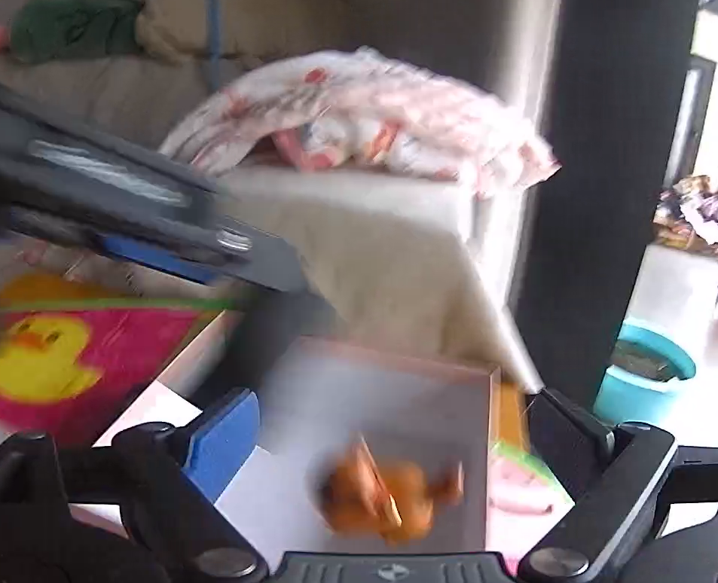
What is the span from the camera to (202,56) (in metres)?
1.058

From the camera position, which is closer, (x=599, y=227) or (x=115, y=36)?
(x=599, y=227)

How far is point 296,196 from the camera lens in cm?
49.2

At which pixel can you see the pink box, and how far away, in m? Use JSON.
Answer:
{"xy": [386, 389], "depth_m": 0.377}

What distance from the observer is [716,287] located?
2.306m

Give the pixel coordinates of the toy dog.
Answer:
[386,499]

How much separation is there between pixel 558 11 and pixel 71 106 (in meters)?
1.055

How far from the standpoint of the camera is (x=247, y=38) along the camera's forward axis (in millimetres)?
1028

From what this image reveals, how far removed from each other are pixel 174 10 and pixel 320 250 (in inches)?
32.01

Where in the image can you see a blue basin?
(649, 367)

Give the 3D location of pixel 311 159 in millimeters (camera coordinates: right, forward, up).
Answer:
(-45, 518, 124)

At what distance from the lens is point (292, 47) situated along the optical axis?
1033 millimetres

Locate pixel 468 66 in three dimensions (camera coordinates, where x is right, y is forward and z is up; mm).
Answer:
(223, 1086, 465)

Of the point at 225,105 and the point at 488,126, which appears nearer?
the point at 488,126

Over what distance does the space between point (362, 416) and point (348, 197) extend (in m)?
0.198

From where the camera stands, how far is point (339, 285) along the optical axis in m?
0.509

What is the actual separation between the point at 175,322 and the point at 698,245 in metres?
3.029

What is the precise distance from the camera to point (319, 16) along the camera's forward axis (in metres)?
1.036

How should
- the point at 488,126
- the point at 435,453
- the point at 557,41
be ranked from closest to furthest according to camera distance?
the point at 435,453 → the point at 488,126 → the point at 557,41

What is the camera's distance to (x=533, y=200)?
0.921m
